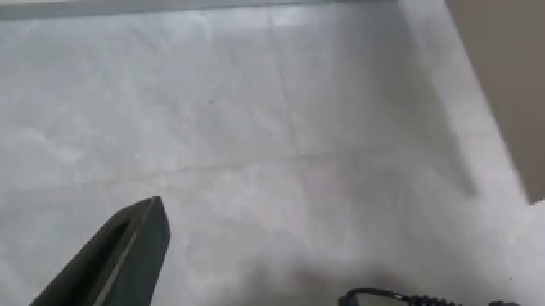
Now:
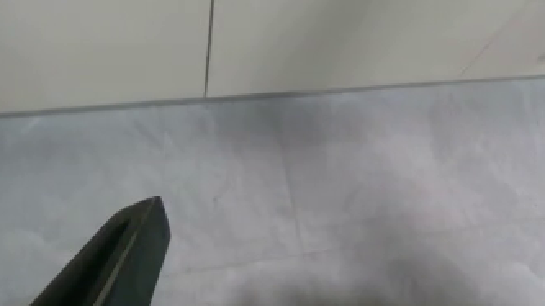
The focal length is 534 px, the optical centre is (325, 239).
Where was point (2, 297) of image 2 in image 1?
[6, 190]
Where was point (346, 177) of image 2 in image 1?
[340, 84]
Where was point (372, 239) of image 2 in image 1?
[366, 144]
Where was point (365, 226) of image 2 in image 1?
[359, 131]
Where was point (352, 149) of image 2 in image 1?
[346, 57]
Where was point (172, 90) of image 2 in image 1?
out of view
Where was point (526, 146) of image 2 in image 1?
hidden
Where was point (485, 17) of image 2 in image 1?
out of view
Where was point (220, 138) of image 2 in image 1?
[215, 43]
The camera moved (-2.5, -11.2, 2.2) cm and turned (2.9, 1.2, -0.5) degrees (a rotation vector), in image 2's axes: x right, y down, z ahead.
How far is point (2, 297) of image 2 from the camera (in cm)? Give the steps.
Same point in image 1: (6, 190)
Lens distortion: small
Without the rotation = (6, 190) rotated by (-2.9, -1.2, 0.5) degrees = (-8, 214)
Disparity in y = 214 - 297 = -83 px
Pixels from centre = 214 - 239 = -25 px
Depth = (focal length * move down - pixels from centre * move ahead) / disparity = (534 * (-11.2) - (-25) * 2.2) / (-83) = (-5980.8 - (-55)) / (-83) = -5925.8 / (-83) = 71.4 cm
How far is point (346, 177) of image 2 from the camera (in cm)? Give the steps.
Same point in image 1: (340, 84)
Lens distortion: small
Without the rotation = (340, 84) rotated by (-2.9, -1.2, 0.5) degrees = (330, 113)
Disparity in y = 113 - 177 = -64 px
Pixels from centre = 113 - 239 = -126 px
Depth = (focal length * move down - pixels from centre * move ahead) / disparity = (534 * (-11.2) - (-126) * 2.2) / (-64) = (-5980.8 - (-277.2)) / (-64) = -5703.6 / (-64) = 89.1 cm
